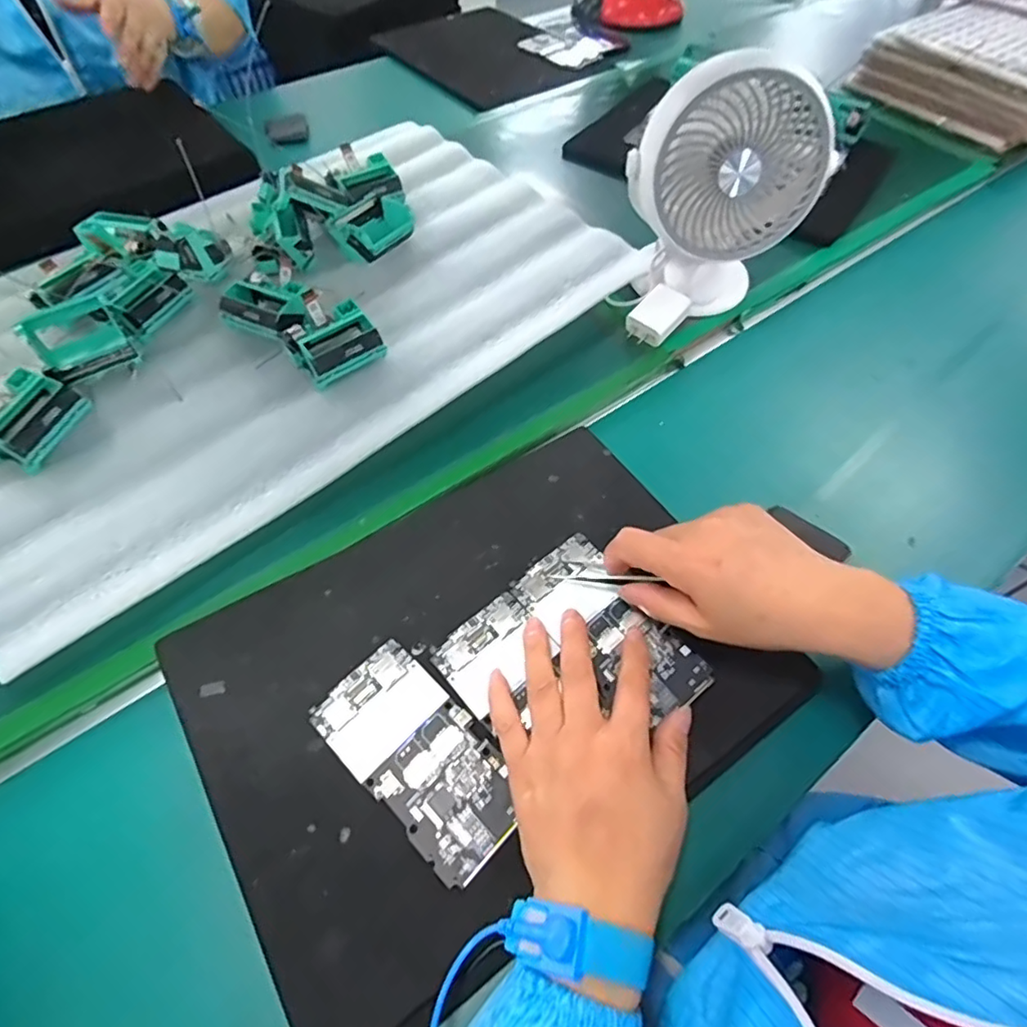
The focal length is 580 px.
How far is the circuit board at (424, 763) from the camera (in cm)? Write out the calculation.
Edges: (349, 672), (498, 849)
Actual size: about 13.4 cm
Size in the image = sqrt((498 - 349)^2 + (849 - 672)^2) = 231 px
Depth = focal length * actual size / size in the image = 580 * 13.4 / 231 = 33.6 cm
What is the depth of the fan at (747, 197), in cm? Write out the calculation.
Edges: (818, 82), (626, 331)
Actual size: about 26.4 cm
Size in the image = sqrt((818 - 626)^2 + (331 - 82)^2) = 314 px
Depth = focal length * actual size / size in the image = 580 * 26.4 / 314 = 48.8 cm
